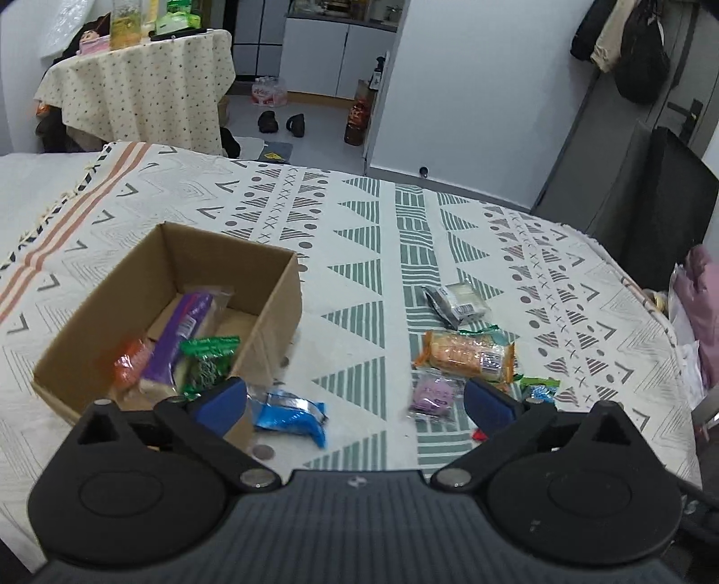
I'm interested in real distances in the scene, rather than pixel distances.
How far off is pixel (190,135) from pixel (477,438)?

94.6 cm

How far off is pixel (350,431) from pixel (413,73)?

143.6 cm

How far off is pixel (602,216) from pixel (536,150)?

96.4 cm

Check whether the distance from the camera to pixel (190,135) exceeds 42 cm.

yep

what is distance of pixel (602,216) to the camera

63.0 cm

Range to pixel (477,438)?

29.1 cm

